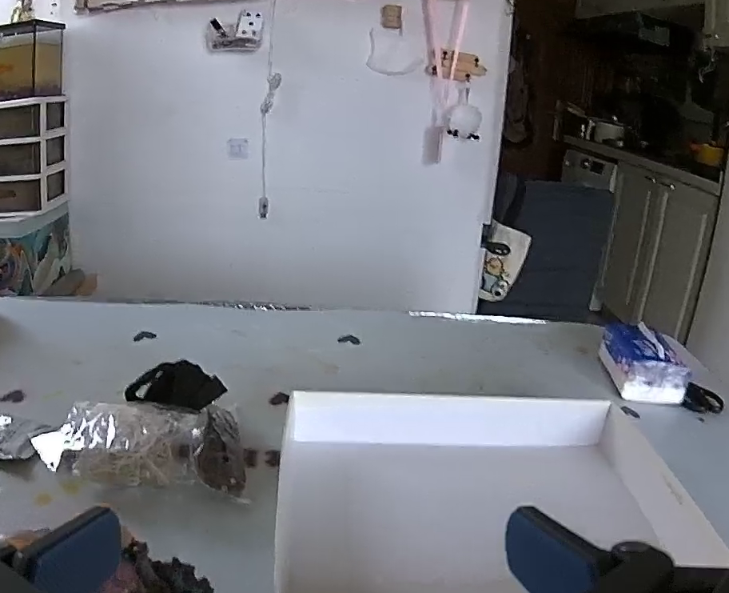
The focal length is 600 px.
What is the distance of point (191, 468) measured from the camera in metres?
0.437

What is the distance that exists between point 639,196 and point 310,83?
1.864m

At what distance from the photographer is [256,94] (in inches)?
57.71

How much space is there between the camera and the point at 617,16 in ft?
9.412

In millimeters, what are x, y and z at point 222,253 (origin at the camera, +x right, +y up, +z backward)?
(-386, 122, -1601)

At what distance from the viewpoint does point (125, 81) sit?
4.641ft

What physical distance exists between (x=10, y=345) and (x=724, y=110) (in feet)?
8.681

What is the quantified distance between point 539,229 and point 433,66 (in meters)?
0.566

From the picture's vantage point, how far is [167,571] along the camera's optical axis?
296mm

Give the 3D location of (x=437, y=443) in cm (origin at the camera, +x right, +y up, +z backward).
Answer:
(7.0, -13.6, -54.2)

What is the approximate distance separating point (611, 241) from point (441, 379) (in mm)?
2583

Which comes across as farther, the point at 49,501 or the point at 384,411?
the point at 384,411

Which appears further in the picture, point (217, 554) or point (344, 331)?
point (344, 331)

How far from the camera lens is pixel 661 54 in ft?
9.791

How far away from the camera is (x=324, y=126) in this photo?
4.947 ft

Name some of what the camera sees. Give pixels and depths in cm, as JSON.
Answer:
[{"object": "tissue pack", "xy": [645, 361], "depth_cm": 64.8}]

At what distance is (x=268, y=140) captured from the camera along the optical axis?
1.512m

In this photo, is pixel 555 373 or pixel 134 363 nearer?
pixel 134 363
